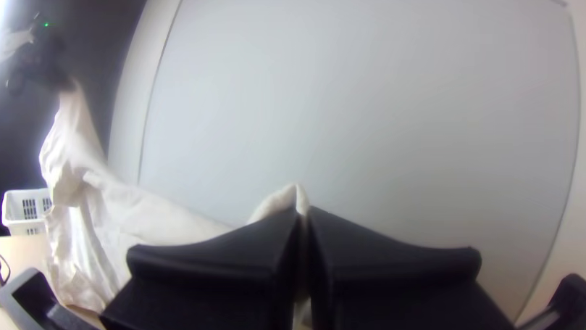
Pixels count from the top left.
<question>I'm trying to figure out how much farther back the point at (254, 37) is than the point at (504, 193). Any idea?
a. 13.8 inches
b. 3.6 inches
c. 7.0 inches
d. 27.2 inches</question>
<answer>a</answer>
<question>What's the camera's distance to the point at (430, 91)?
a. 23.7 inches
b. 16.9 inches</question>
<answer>a</answer>
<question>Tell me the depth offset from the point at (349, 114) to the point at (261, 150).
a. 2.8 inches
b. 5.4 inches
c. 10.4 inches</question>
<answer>b</answer>
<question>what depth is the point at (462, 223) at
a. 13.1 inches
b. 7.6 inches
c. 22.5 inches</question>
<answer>c</answer>
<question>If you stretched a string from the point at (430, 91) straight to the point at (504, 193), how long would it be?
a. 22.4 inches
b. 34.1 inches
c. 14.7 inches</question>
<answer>c</answer>
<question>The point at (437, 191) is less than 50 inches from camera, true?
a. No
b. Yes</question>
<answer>b</answer>
